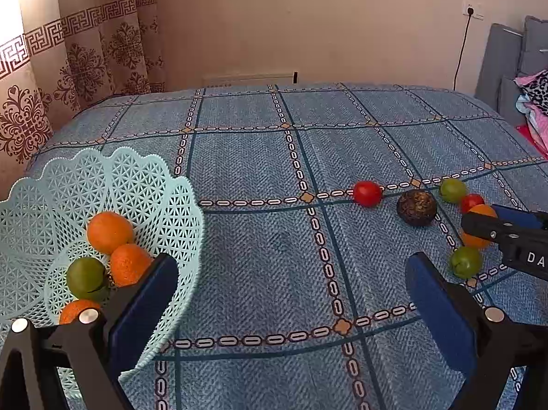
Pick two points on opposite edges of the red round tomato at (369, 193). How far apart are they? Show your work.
True span ≈ 2.8 cm
Endpoints: (353, 193), (382, 193)
Span in pixels = 382 - 353 = 29 px
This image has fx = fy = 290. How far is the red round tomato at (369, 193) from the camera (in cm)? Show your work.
Distance = focal length · true span / span in pixels = 290 · 2.8 / 29 = 28.0 cm
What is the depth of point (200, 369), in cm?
14.5
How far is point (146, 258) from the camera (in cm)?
17.3
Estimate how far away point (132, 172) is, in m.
0.230
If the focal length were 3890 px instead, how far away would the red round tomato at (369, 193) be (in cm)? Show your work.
Distance = focal length · true span / span in pixels = 3890 · 2.8 / 29 = 375.6 cm
